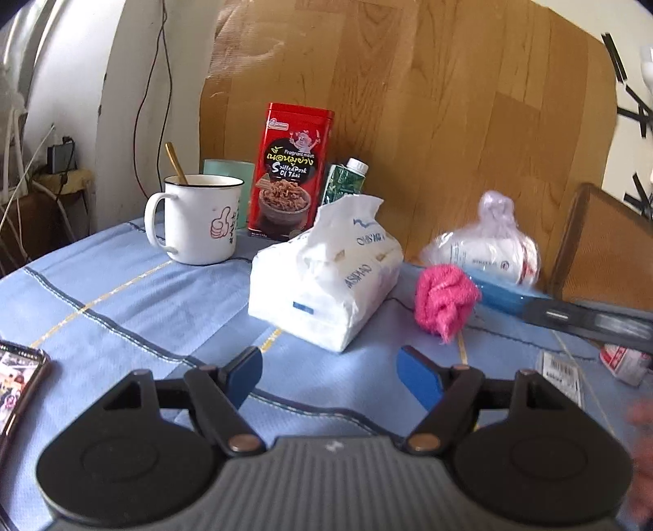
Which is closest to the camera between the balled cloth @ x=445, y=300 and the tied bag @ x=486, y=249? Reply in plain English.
The balled cloth is the nearer one.

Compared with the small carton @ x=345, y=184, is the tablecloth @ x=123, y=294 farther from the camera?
No.

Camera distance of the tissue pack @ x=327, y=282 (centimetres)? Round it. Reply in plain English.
20 cm.

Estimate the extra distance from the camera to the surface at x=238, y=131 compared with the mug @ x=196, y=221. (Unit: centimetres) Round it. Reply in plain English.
The surface at x=238, y=131 is 19 cm farther back.

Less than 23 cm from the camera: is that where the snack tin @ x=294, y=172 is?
No.

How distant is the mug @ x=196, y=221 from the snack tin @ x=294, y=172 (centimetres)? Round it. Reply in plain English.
~15 cm

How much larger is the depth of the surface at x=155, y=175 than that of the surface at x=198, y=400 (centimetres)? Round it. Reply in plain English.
Around 44 cm deeper.

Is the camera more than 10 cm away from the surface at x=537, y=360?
Yes.

